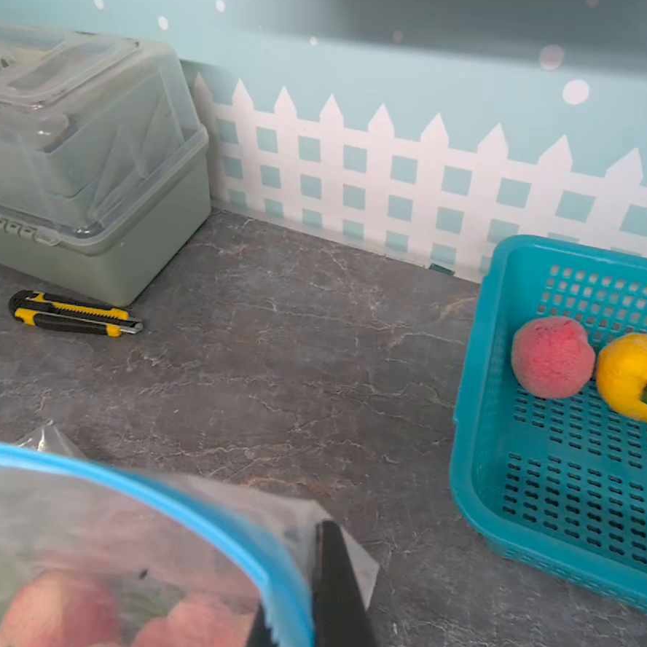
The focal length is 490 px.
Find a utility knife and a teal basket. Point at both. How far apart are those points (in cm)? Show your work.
Utility knife: pixel (75, 312), depth ≈ 54.2 cm
Teal basket: pixel (475, 460), depth ≈ 32.9 cm
Difference in the image plane ≈ 37.9 cm
Depth difference = 54.2 - 32.9 = 21.3 cm
Distance = √(difference in the image plane² + depth difference²) = √(37.9² + 21.3²) = 43.5 cm
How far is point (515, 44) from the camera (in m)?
0.443
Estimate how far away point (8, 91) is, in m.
0.451
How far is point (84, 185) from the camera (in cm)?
45.6
